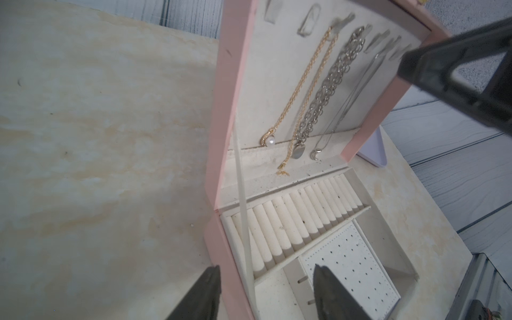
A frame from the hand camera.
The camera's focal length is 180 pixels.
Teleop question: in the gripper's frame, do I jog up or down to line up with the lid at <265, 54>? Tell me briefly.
Move up.
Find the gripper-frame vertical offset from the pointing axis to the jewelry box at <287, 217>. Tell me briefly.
Go 49 millimeters down.
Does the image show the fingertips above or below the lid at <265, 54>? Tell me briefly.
In the image, the fingertips are below the lid at <265, 54>.
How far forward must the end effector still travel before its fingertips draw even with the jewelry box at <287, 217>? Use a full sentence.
Depth-wise, along the approach, the jewelry box at <287, 217> lies in front of the fingers by 96 millimeters.
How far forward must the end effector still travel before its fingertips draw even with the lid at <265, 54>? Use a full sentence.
Depth-wise, along the approach, the lid at <265, 54> lies in front of the fingers by 62 millimeters.
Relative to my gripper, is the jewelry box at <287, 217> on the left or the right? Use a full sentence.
For alignment with the jewelry box at <287, 217>, the direction of travel is right.
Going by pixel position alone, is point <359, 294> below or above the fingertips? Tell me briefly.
Point <359, 294> appears below the fingertips in the shot.
